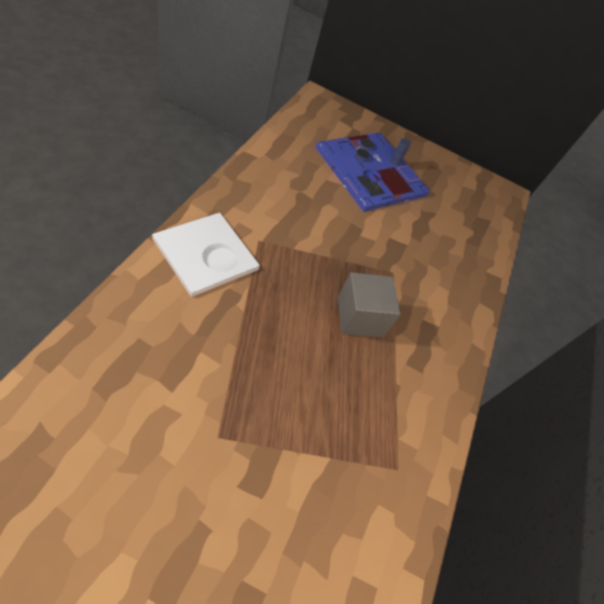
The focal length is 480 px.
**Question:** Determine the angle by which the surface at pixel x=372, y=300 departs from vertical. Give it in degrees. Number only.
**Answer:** 90

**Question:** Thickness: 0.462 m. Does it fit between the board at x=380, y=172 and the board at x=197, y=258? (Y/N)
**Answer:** N

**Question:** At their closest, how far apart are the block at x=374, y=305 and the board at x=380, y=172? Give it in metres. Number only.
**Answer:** 0.181

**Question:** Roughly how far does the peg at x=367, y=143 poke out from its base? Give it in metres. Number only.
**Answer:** 0.007

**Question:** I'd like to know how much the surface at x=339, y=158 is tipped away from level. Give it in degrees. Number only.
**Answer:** 1

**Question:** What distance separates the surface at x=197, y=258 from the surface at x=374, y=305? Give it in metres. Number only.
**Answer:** 0.244

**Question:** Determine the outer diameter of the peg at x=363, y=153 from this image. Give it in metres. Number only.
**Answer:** 0.025

